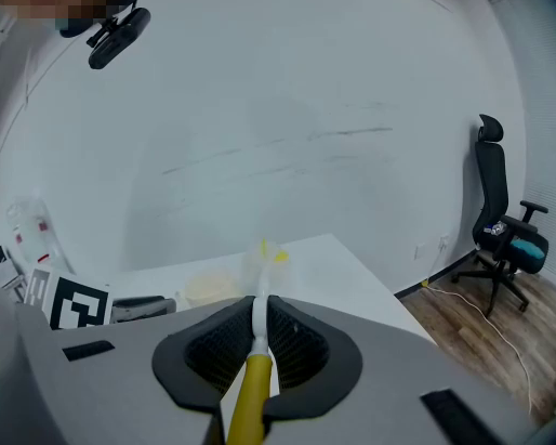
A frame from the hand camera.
please estimate depth for point column 351, row 188
A) 1.44 m
B) 0.68 m
=> B)
Can you tell if point column 345, row 75 is more than 0.4 m away from the camera?
A) No
B) Yes
=> B)
What is the distance between the camera and point column 260, row 236?
A) 0.36 m
B) 0.71 m
=> B)
